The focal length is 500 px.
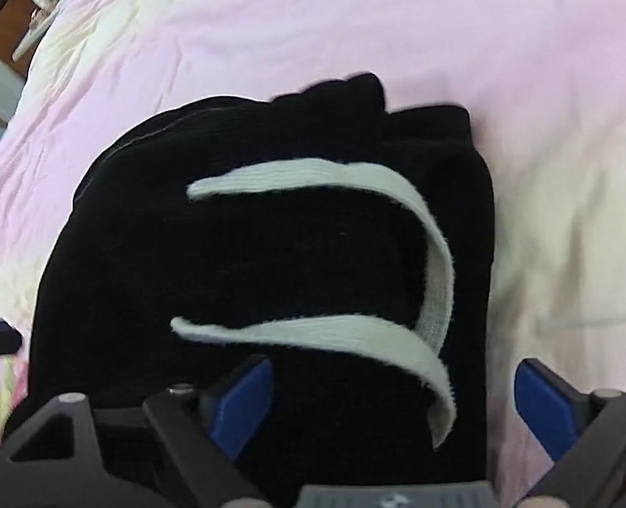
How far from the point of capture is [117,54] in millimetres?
621

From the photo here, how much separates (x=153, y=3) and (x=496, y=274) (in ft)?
2.098

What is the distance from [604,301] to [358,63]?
8.89 inches

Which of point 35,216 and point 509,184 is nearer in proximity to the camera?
point 509,184

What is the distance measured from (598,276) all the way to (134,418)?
0.596 ft

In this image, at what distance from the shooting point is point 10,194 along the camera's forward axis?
2.075 feet

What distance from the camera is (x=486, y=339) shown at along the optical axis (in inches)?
7.92

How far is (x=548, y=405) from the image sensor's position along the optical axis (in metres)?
0.097

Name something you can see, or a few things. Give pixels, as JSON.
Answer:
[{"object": "drawstring", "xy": [334, 324]}]

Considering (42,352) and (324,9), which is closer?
(42,352)

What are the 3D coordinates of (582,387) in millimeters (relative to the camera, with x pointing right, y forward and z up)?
(103, 171, -53)

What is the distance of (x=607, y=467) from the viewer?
0.060 m

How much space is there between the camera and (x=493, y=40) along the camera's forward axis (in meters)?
0.265

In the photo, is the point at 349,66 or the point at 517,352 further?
the point at 349,66

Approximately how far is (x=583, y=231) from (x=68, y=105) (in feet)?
2.227

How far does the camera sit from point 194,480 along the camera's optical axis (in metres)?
0.065

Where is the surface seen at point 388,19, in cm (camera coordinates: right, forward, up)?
(4.8, 32.7, 16.6)

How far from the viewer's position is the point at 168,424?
0.261 ft
